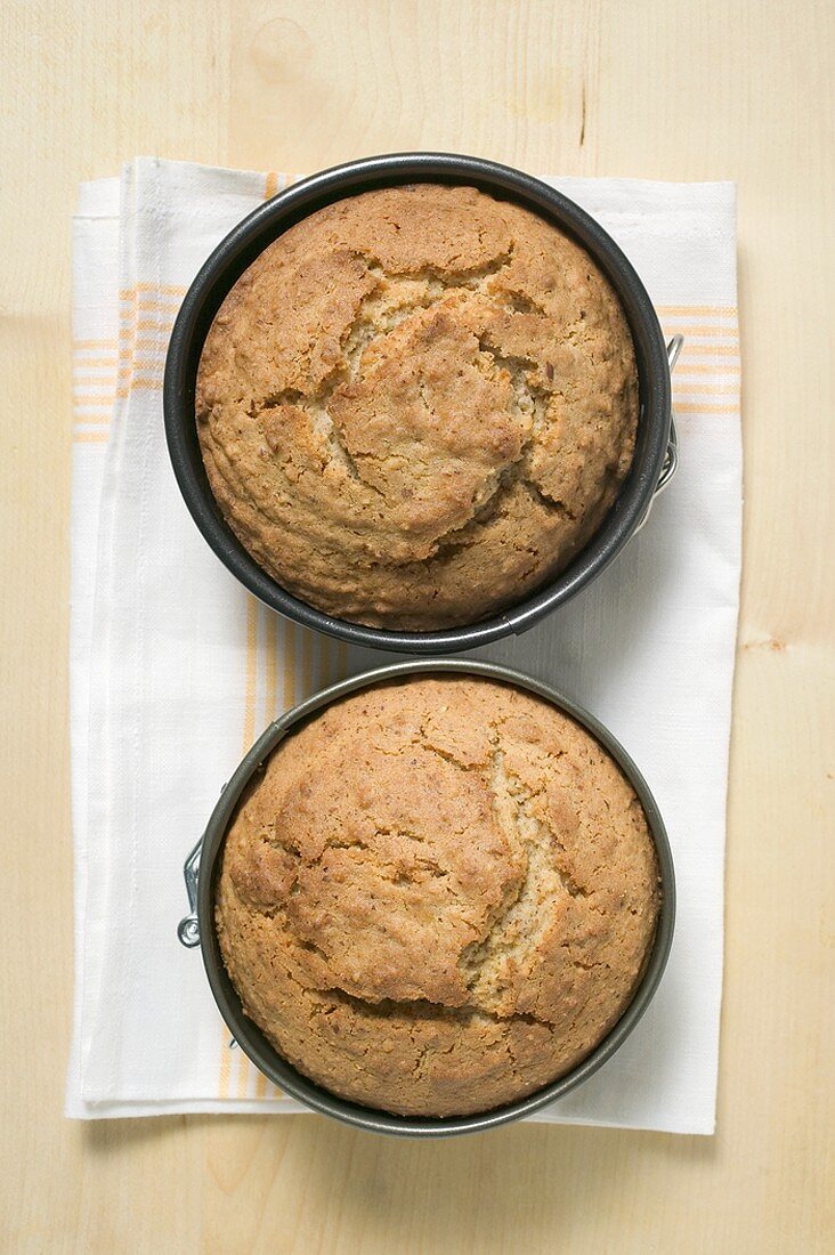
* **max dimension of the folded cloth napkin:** 17 inches.
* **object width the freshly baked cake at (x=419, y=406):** 7 inches.
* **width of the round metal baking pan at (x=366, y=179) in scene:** 8 inches.
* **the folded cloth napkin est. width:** 12 inches.
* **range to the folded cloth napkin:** 30 inches.
